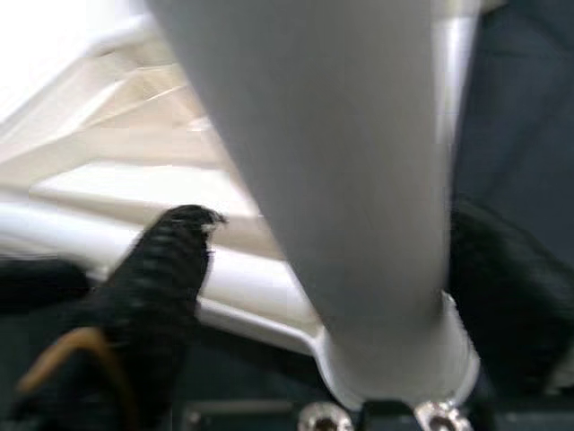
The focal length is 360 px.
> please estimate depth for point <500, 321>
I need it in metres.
Roughly 0.067 m from the viewpoint.
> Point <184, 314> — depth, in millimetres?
Looks like 72 mm.
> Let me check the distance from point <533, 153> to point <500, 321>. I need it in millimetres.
Approximately 176 mm.
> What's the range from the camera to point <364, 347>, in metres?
I'd say 0.091 m.
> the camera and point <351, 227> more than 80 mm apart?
No
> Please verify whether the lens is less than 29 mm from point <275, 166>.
No
